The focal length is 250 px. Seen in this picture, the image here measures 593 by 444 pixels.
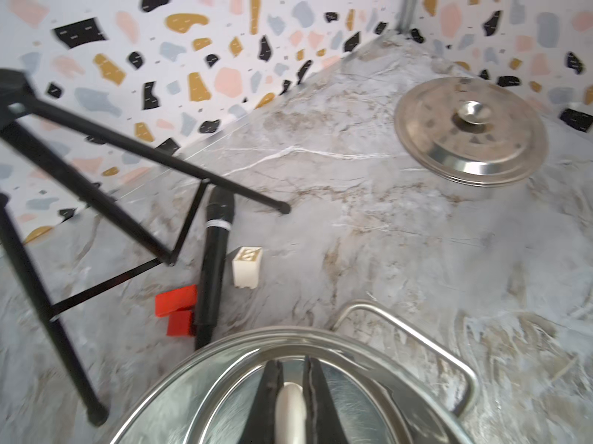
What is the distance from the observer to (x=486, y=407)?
28.4 centimetres

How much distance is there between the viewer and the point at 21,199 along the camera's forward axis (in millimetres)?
387

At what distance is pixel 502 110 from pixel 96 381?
76.7 cm

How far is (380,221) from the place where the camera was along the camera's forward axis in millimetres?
401

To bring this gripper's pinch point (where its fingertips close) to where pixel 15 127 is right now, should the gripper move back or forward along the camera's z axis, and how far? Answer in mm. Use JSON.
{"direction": "forward", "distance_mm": 89}

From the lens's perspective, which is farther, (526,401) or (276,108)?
(276,108)

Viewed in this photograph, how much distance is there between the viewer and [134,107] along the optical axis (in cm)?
41.5

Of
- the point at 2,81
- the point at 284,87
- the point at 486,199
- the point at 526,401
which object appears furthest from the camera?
the point at 284,87

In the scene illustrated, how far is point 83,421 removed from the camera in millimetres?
294

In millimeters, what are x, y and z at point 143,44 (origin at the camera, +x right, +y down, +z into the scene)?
(-223, -241, 369)

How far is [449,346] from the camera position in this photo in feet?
1.029

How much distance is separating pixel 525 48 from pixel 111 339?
0.881 metres

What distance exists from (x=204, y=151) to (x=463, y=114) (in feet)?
1.609

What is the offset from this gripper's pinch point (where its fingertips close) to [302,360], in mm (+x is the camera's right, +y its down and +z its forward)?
(4, 35, 73)

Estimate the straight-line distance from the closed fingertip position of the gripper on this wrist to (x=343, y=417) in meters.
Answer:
0.145

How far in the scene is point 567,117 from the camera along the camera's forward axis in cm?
51.9

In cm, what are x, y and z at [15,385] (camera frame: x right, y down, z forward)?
(-36.8, 20.1, 31.6)

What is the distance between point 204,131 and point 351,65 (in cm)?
36.3

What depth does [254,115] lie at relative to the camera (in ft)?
1.761

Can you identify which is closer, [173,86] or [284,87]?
[173,86]

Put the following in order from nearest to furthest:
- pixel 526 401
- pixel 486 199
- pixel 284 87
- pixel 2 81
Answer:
pixel 2 81 < pixel 526 401 < pixel 486 199 < pixel 284 87

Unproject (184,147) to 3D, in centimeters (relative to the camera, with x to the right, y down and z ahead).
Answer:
(-23.0, -14.1, 51.2)

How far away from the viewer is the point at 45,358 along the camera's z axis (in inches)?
12.95

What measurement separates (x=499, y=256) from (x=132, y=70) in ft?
1.989

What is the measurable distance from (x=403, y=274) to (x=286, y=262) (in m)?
0.171

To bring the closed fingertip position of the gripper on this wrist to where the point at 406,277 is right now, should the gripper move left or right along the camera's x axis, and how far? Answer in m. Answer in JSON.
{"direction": "right", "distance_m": 0.158}

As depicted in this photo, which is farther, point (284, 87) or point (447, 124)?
point (284, 87)
